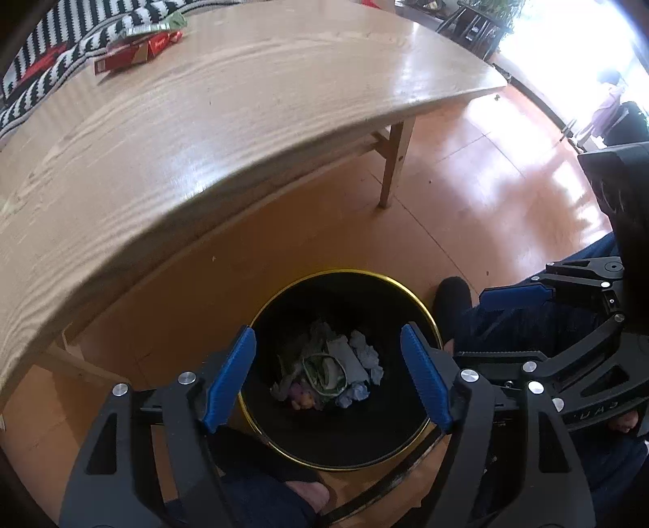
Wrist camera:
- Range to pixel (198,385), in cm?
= 6.8
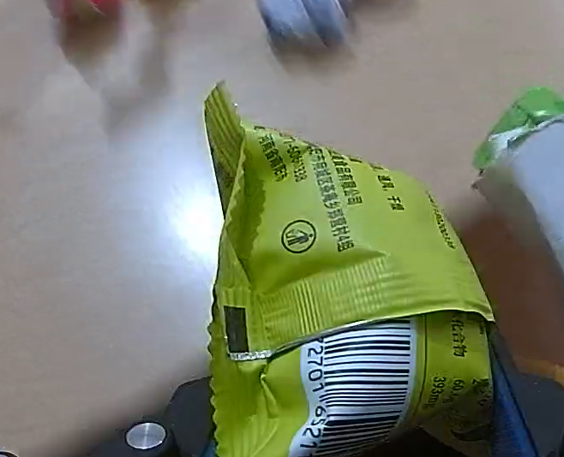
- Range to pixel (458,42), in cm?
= 23.9
